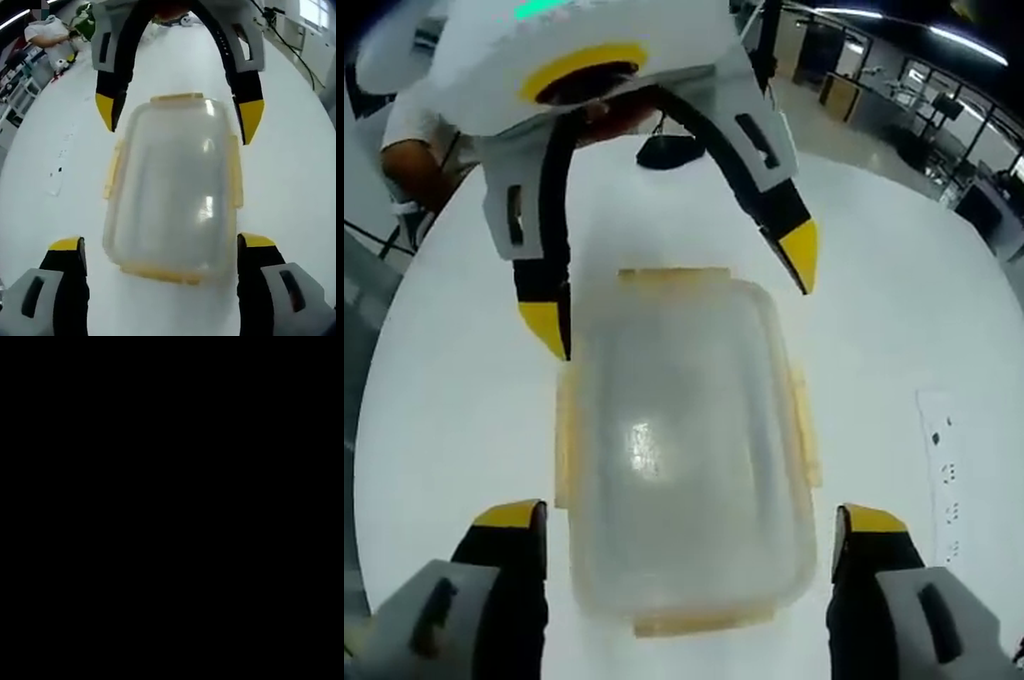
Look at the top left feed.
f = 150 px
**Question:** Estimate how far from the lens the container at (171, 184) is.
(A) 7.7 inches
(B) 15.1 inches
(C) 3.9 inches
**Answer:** A

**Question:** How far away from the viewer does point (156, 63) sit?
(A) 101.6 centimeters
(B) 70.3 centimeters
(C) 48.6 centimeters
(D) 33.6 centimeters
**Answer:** D

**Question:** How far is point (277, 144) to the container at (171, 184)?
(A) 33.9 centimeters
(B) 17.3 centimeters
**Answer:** B

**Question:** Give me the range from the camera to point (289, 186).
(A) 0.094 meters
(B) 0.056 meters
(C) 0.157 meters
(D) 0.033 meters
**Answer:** C

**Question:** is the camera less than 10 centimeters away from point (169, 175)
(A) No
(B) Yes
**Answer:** A

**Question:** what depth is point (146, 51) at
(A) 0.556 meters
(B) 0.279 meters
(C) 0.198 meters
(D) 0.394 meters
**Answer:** D

